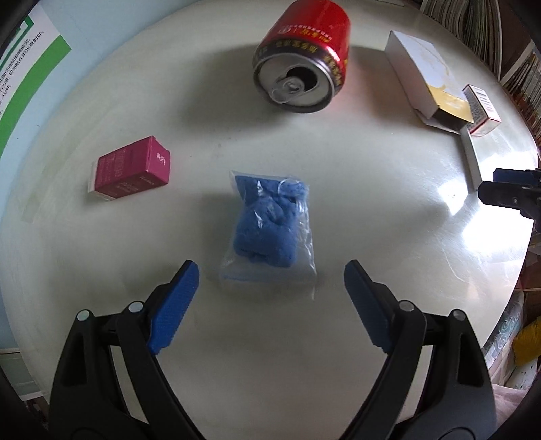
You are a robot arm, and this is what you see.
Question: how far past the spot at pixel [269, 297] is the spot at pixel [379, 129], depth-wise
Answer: ~23 mm

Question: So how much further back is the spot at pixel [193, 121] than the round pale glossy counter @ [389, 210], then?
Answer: ~27 mm

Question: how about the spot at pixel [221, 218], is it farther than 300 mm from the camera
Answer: No

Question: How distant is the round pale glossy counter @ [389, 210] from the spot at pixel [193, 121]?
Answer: ~180 mm

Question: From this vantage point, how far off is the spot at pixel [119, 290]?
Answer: ~137 mm

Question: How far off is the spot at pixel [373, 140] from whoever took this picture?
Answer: ~152 mm

